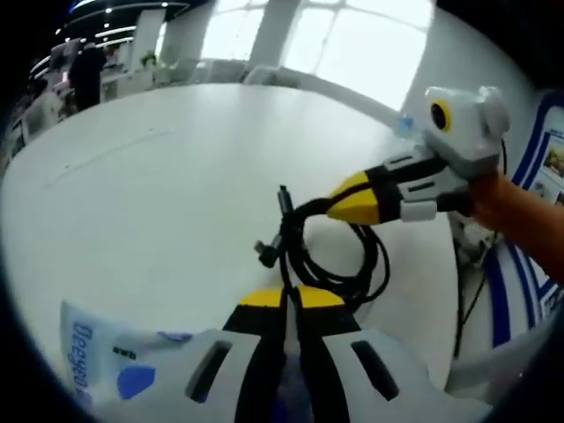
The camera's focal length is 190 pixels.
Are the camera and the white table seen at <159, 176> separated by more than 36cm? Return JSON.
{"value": false}

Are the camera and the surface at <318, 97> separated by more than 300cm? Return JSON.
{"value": false}

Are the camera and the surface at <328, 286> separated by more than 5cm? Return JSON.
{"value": true}

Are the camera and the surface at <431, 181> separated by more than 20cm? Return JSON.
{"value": false}

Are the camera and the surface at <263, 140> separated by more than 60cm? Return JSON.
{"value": false}

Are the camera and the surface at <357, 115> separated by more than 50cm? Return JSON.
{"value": true}

